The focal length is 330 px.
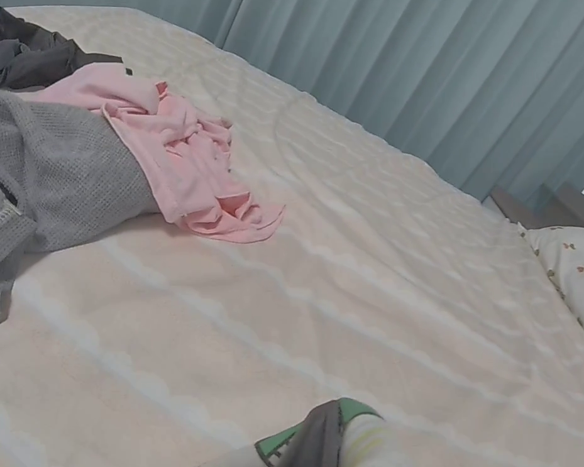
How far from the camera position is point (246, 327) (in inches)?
9.88

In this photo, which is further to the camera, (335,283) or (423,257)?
(423,257)

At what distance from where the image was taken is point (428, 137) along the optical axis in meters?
1.224

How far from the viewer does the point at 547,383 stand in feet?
1.140

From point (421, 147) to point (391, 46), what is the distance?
423 mm

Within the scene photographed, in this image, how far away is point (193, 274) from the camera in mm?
273

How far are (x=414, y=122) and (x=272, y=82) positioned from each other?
61.8cm

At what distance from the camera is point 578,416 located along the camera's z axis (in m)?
0.315

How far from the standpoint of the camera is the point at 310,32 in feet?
3.705

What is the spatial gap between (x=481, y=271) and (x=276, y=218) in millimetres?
409

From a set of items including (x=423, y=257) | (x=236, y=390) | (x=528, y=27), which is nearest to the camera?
(x=236, y=390)

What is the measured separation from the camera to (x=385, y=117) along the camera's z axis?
1.228 m

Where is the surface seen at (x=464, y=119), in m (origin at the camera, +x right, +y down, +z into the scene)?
(0.680, -0.467, 1.149)

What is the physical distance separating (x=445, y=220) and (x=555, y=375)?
38.4 centimetres

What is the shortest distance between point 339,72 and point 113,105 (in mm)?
1095

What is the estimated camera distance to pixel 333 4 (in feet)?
3.460

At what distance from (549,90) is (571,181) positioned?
0.443 m

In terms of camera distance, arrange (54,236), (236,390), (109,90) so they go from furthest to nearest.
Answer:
(109,90), (54,236), (236,390)

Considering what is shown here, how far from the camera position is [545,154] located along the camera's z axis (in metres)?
1.145

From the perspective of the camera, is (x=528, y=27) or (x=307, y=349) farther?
(x=528, y=27)

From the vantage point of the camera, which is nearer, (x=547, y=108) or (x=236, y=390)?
(x=236, y=390)

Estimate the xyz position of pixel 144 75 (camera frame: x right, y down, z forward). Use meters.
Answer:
(-0.282, -0.294, 0.558)

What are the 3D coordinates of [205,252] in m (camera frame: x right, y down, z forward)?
(-0.080, 0.017, 0.300)
